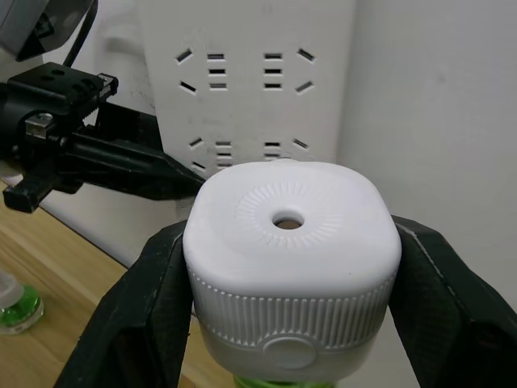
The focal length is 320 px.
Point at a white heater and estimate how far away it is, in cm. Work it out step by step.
Pixel: (290, 243)
Endpoints: (188, 271), (397, 271)
Size in the image = 397 - 188 = 209 px
Real size ~ 4.8 cm
Depth = focal length * real size / size in the image = 320 * 4.8 / 209 = 7.3 cm
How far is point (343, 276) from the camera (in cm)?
6.8
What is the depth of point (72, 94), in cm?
14.1
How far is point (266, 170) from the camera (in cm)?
10.3
